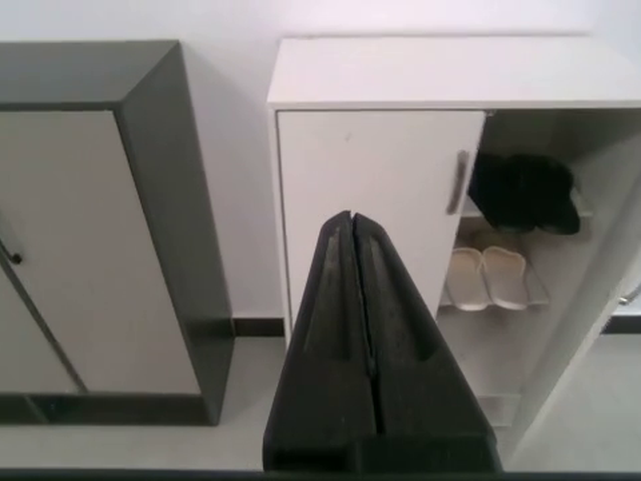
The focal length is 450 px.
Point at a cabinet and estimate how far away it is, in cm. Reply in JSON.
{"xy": [452, 74], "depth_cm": 52.8}
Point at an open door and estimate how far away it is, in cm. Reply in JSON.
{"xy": [620, 279], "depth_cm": 58.0}
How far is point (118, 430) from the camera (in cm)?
92.3
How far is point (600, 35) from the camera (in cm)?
67.2
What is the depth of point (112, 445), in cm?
90.3
